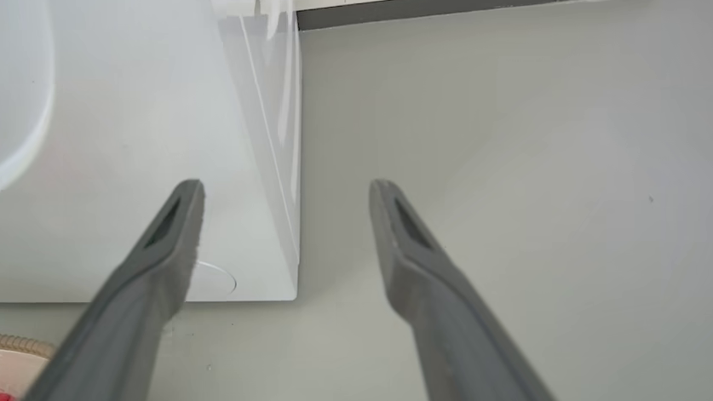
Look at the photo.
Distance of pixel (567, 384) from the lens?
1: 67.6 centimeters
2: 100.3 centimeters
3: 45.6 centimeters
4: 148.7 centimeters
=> 3: 45.6 centimeters
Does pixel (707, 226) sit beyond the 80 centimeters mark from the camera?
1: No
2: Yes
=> 1: No
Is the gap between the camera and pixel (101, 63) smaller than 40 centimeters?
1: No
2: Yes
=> 2: Yes
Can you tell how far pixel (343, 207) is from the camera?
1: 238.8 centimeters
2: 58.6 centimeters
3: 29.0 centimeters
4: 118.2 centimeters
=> 2: 58.6 centimeters
